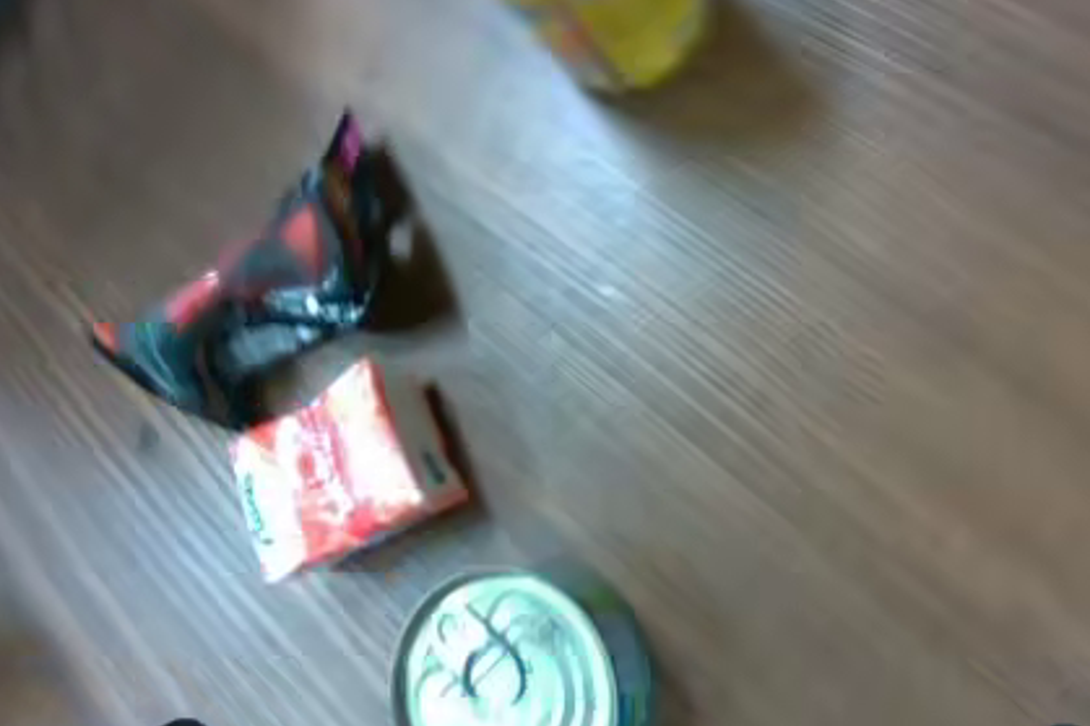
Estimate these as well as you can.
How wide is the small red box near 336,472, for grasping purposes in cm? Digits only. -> 5.4
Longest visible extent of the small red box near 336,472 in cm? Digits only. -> 7.6
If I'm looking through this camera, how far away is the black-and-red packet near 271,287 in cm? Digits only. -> 29.6
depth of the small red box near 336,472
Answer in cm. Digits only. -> 27.6
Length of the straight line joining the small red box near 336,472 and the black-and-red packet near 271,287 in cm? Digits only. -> 7.3
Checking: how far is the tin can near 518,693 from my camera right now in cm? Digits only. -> 24.2
